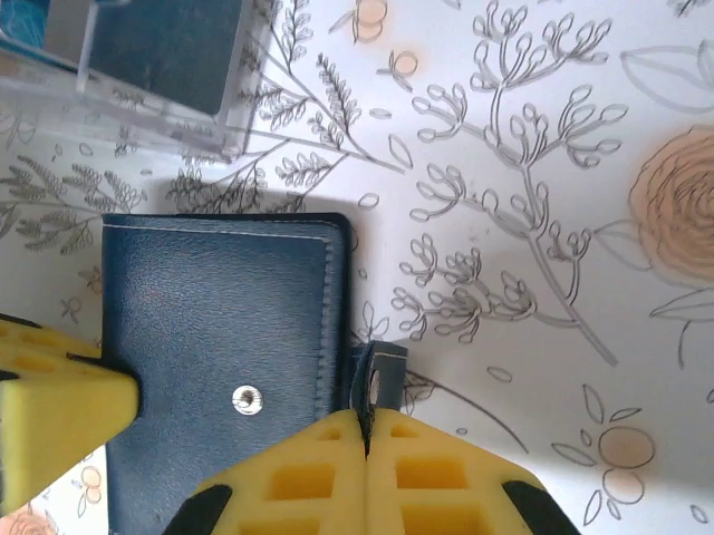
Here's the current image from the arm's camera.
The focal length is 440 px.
[request] what's the real distance pixel x=22, y=469 to the card holder located at x=223, y=312
Tell me briefly.
[reply] 0.060 metres or so.
[request] quick check: pixel x=54, y=205 or the card holder located at x=223, y=312 closer to cam? Tell me briefly.
[reply] Looks like the card holder located at x=223, y=312.
[request] Would pixel x=510, y=328 be more than 0.17 metres from the camera in this shot?
[reply] No
[request] Does pixel x=595, y=243 fall at a range of less than 0.2 metres from the camera?
[reply] Yes
[request] For the log: distance between pixel x=40, y=512 and pixel x=446, y=183? Tell me briefly.
[reply] Close to 0.194 metres.
